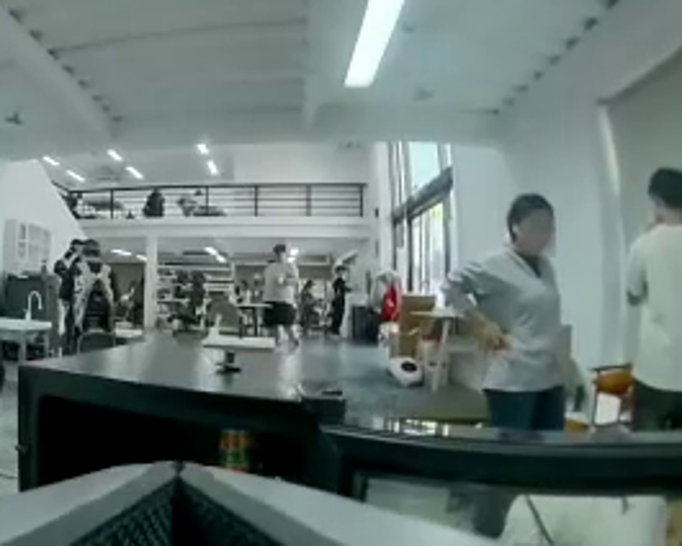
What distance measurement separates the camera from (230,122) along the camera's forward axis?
11.028 feet

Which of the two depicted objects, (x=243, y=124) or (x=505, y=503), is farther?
(x=243, y=124)

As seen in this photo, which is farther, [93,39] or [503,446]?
[93,39]

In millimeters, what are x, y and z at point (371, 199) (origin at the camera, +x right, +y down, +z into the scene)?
(482, -1093, 6109)

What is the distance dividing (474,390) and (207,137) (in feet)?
11.352

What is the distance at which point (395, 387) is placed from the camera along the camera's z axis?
3.922 meters

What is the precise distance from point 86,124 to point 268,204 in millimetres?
2850

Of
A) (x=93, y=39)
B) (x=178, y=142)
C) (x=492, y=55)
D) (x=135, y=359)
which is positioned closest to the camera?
(x=135, y=359)

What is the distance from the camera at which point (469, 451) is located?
27.6 centimetres

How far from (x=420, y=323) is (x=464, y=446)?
472.8 centimetres

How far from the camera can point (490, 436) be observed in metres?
0.293

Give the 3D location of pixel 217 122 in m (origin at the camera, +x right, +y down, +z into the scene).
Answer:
(-1.052, -1.403, 3.340)

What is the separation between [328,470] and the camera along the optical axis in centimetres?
29.3

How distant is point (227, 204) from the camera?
513.5 cm

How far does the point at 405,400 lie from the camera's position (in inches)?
137.16

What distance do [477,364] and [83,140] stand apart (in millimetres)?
4319

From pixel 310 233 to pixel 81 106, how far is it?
352.7 centimetres

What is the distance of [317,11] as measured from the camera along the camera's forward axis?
2103 millimetres

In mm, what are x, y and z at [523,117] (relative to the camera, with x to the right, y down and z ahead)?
(1644, -1306, 3442)

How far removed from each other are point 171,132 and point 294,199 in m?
2.416

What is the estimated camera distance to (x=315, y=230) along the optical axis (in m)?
5.580

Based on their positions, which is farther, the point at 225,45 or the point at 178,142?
the point at 178,142

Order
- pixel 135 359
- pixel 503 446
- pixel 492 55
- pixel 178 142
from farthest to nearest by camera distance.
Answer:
pixel 178 142 → pixel 492 55 → pixel 135 359 → pixel 503 446
